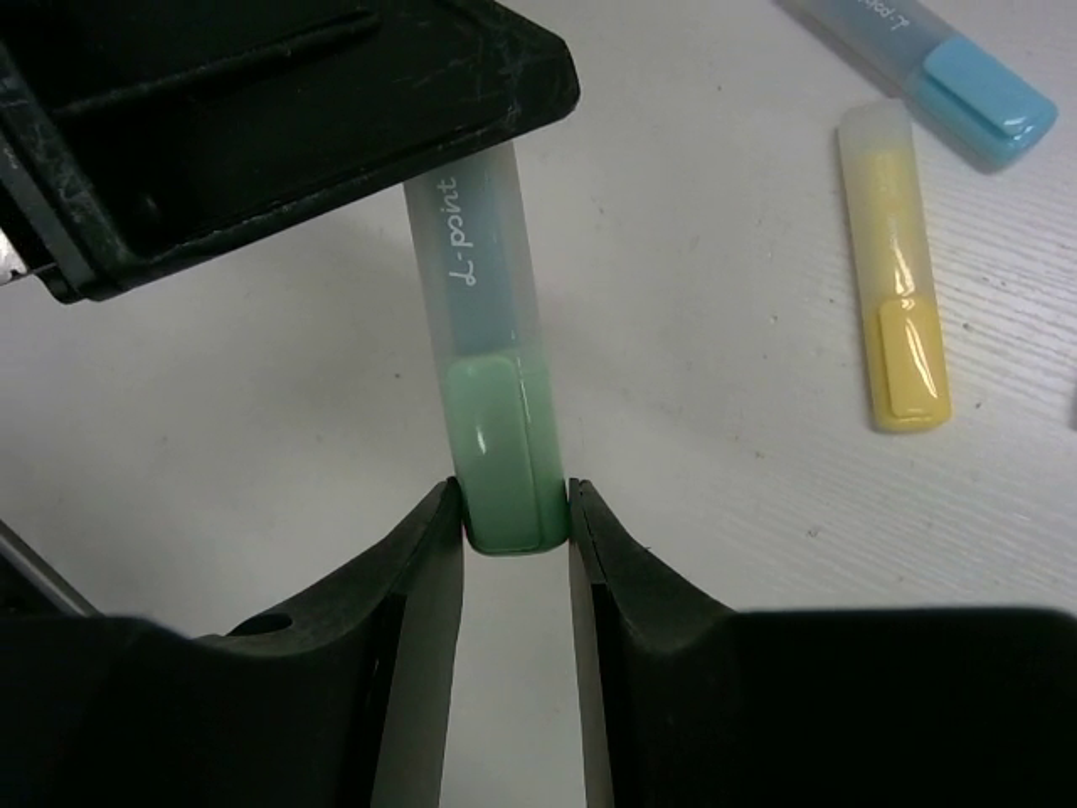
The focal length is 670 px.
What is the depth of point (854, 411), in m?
0.244
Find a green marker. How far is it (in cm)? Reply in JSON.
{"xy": [497, 404], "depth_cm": 13.6}
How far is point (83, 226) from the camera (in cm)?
9.4
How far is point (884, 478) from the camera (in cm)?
23.9
